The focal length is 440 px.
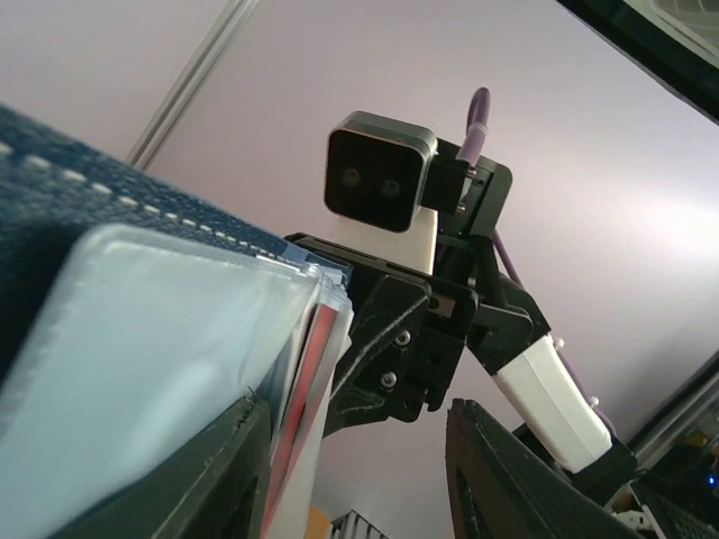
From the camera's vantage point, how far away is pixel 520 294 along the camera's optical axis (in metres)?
0.296

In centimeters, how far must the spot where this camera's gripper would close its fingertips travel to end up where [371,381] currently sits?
9.7

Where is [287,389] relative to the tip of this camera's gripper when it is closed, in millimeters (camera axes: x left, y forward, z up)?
(19, 19, 2)

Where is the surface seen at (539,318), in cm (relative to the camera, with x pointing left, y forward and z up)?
(-12.9, 30.7, -3.6)

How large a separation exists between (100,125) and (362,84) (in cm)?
43.1

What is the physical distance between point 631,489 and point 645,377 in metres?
0.180

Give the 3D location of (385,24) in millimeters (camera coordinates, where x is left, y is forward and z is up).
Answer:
(-50, 735, 407)

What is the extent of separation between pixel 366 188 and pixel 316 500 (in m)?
0.824

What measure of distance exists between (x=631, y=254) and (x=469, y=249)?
1.873ft

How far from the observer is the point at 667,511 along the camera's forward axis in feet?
2.188

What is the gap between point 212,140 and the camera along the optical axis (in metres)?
0.795

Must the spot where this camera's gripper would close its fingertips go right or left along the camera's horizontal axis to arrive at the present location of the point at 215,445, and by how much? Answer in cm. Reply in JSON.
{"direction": "left", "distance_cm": 2.3}

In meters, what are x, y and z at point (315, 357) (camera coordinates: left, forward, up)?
(0.012, 0.127, -0.026)

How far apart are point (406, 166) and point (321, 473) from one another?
798 millimetres

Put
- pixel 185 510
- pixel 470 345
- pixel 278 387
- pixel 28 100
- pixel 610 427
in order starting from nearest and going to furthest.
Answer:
pixel 185 510
pixel 278 387
pixel 470 345
pixel 610 427
pixel 28 100

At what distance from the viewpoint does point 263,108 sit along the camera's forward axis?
2.546 feet

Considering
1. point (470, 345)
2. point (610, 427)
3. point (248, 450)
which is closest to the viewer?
point (248, 450)

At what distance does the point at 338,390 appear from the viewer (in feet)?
0.468

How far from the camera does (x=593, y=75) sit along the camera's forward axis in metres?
0.699

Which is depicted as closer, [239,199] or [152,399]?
[152,399]

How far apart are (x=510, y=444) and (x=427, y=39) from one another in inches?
30.64

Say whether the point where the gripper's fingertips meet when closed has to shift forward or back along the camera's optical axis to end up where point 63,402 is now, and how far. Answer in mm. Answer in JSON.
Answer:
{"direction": "back", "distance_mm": 45}

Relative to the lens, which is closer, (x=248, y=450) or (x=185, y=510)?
(x=185, y=510)

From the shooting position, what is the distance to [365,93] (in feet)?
2.462

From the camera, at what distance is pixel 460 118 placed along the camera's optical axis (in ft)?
2.409

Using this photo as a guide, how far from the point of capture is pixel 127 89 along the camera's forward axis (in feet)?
2.267

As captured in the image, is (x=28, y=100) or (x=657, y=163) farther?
(x=657, y=163)
